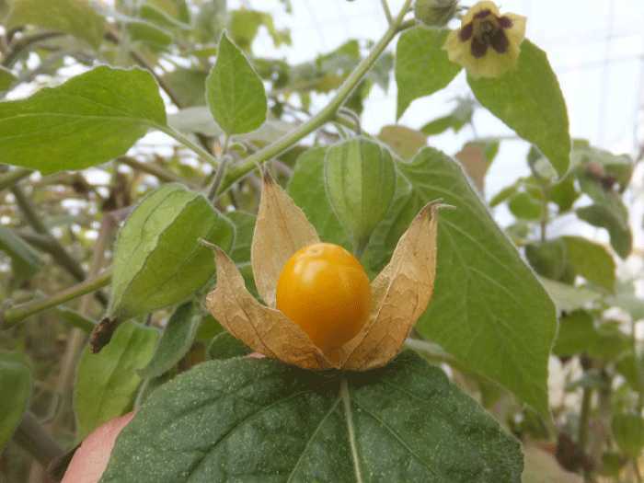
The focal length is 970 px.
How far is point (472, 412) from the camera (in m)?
0.18
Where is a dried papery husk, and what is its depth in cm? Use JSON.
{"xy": [397, 296], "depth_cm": 18.7}
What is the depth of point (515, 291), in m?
0.25
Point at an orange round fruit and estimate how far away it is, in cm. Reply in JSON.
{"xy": [325, 293], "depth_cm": 18.9}
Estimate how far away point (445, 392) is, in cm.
18.7
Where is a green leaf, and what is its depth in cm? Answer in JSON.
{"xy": [483, 288], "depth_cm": 25.6}
